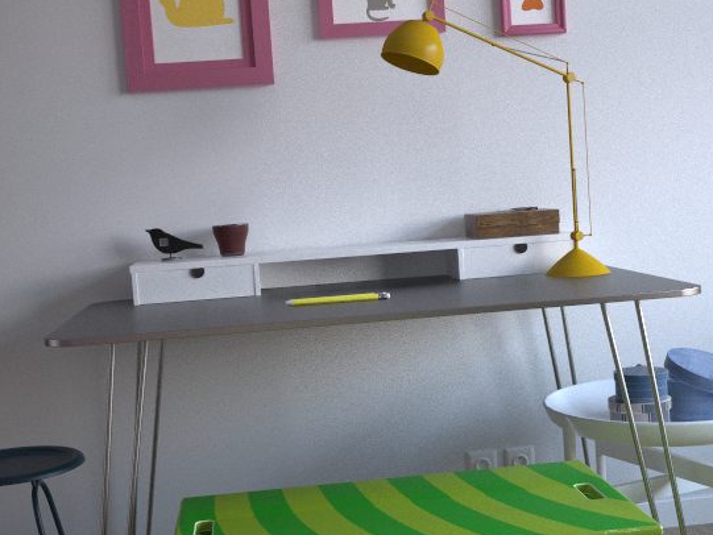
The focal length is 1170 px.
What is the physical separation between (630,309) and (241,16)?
130 cm

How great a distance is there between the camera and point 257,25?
3012 millimetres

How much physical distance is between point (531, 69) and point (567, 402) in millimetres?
891

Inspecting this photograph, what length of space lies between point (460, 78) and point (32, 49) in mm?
1104

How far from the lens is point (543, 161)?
3129mm

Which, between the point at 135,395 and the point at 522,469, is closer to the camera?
the point at 522,469

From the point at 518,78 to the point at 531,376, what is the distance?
802 mm

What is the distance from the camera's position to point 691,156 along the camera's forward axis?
316cm

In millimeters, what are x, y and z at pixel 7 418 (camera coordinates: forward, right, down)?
(3041, -906, 392)

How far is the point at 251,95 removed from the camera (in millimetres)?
3045

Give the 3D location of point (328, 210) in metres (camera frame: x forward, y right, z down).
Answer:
(3.08, -0.07, -0.15)

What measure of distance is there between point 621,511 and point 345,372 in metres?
1.23

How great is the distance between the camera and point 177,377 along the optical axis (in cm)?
308

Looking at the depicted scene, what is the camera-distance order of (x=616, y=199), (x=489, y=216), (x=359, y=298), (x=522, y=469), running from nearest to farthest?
(x=522, y=469) → (x=359, y=298) → (x=489, y=216) → (x=616, y=199)

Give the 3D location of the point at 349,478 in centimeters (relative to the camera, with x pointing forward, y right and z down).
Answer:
(314, -2, 57)

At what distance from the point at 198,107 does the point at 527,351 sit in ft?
3.58

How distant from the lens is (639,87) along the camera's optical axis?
3.14 metres

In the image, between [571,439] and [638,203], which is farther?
[638,203]

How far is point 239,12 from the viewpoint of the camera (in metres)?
3.02

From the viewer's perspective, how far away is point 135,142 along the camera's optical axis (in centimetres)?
303

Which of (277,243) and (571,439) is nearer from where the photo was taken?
(571,439)

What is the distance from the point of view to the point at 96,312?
8.95 feet

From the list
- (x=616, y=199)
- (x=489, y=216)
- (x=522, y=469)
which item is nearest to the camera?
(x=522, y=469)
